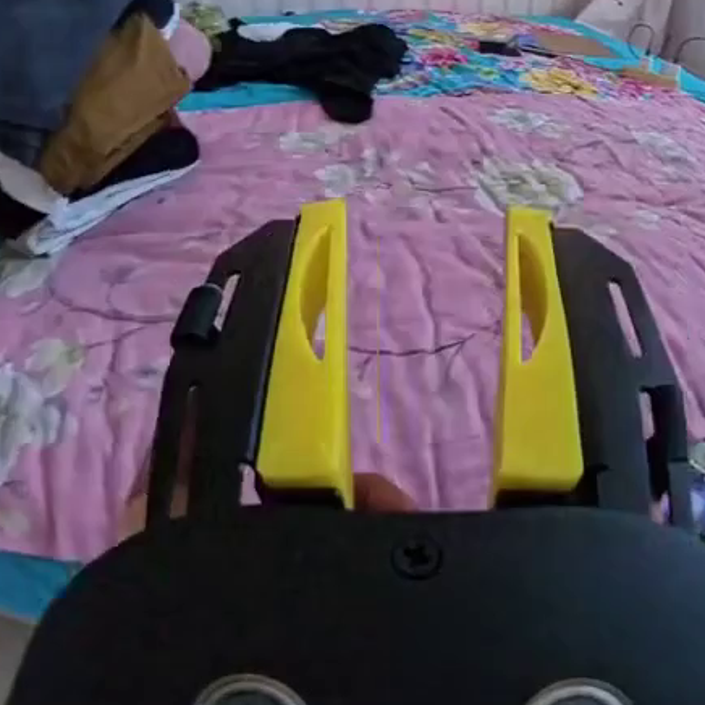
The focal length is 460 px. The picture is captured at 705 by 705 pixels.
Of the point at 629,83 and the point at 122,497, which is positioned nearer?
the point at 122,497

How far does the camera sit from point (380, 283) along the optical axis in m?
0.561

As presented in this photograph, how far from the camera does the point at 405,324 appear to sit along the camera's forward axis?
0.518 m

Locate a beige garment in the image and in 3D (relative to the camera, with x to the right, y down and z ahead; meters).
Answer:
(115, 104), at (-0.341, -0.306, 0.521)

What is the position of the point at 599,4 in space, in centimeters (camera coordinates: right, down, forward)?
(129.3, -178.0, 165.8)

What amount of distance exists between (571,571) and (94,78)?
69.5 centimetres

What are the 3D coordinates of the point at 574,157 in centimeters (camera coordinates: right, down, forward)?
(44.0, -36.8, 76.5)

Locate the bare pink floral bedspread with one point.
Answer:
[566,212]

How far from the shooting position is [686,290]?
1.652 ft

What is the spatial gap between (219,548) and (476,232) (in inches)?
24.87

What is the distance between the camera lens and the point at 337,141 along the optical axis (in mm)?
841

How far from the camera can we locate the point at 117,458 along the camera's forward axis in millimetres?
438

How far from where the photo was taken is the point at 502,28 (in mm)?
1581

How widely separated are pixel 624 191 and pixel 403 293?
47.8 cm

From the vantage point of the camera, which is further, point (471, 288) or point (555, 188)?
point (555, 188)

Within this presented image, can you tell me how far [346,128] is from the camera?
88.0 centimetres

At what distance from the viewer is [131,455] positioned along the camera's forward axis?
1.445ft

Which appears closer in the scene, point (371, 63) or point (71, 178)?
point (71, 178)

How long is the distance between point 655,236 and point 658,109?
28.45 inches
